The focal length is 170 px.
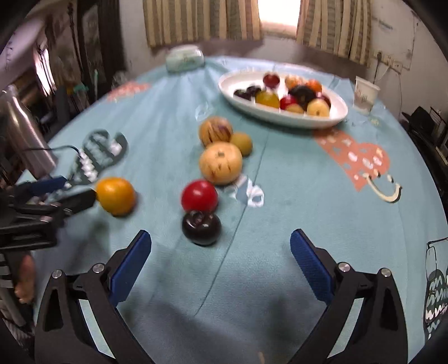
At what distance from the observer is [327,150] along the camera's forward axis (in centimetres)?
20.8

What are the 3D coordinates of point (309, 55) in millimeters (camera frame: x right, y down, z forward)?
(547, -790, 748)

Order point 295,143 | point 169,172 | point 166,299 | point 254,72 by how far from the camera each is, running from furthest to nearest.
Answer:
point 254,72
point 295,143
point 169,172
point 166,299

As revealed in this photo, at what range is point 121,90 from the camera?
0.424 m

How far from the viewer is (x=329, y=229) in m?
0.136

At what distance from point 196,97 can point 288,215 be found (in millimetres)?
295

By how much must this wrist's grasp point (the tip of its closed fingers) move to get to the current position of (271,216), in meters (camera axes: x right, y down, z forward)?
(0.044, -0.006, 0.023)

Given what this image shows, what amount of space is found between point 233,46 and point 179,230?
3.980ft

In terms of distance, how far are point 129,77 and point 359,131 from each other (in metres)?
1.324

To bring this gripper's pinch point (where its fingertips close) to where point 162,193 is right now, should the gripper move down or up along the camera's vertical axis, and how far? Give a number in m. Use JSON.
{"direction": "up", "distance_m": 0.025}

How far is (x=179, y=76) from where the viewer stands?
446 mm

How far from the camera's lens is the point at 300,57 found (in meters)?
0.786

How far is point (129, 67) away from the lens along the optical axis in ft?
3.919

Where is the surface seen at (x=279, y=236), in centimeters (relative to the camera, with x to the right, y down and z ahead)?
(5.0, 4.7, 13.8)

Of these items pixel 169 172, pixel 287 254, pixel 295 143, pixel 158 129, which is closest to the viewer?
pixel 287 254

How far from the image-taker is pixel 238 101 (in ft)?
0.759

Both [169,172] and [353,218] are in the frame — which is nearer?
[353,218]

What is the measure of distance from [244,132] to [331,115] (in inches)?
7.30

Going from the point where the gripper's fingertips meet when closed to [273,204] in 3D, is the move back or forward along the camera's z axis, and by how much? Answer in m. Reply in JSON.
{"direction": "forward", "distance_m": 0.031}

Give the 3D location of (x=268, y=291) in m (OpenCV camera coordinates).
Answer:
(0.035, 0.082, 0.109)

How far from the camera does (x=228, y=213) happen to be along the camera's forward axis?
15.6 cm

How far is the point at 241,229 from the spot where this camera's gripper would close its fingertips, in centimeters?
2.3

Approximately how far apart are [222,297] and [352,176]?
0.205 m

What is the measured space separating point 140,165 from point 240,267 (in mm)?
168

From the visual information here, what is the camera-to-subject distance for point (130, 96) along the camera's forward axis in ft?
1.244

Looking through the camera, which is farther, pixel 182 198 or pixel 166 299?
pixel 182 198
